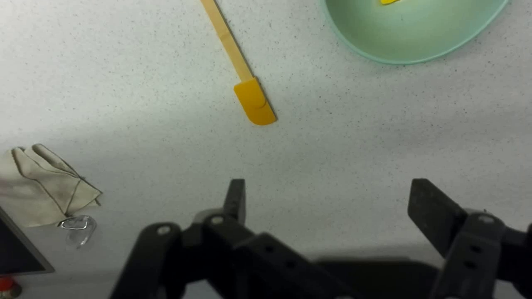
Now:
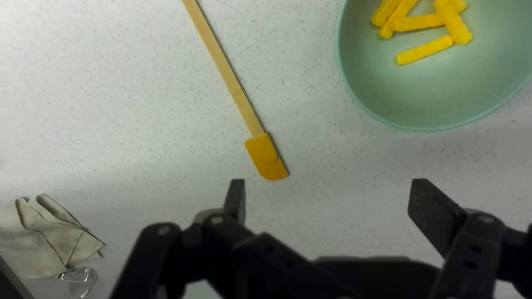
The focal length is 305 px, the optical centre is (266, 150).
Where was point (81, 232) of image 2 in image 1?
[78, 181]
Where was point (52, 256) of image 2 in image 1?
[51, 205]
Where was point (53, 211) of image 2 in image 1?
[49, 160]
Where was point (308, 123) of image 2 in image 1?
[295, 68]
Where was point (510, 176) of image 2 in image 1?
[483, 117]
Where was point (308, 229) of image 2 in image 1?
[296, 173]
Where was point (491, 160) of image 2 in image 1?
[467, 102]
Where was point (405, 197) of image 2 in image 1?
[386, 140]
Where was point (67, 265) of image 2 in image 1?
[66, 214]
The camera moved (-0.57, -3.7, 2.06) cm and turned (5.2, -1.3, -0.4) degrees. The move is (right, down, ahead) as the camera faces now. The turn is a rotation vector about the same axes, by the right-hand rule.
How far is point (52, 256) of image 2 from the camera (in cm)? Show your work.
Same point in image 1: (51, 205)
Lens distortion: small
Corrected for the turn = (51, 205) rotated by (-5.2, 1.3, 0.4) degrees = (56, 232)
Parallax in y = 232 - 256 = -24 px
Pixels from centre = 232 - 150 = 82 px
Depth = (focal length · move down - pixels from centre · move ahead) / parallax = (305 · (-3.7) - 82 · 2.06) / (-24) = (-1128.5 - 168.92) / (-24) = -1297.42 / (-24) = 54.1 cm
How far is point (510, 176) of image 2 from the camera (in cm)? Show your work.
Same point in image 1: (483, 117)
Lens distortion: small
Corrected for the turn = (483, 117) rotated by (-5.2, 1.3, 0.4) degrees = (492, 146)
Parallax in y = 146 - 176 = -30 px
Pixels from centre = 146 - 150 = -4 px
Depth = (focal length · move down - pixels from centre · move ahead) / parallax = (305 · (-3.7) - (-4) · 2.06) / (-30) = (-1128.5 - (-8.24)) / (-30) = -1120.26 / (-30) = 37.3 cm
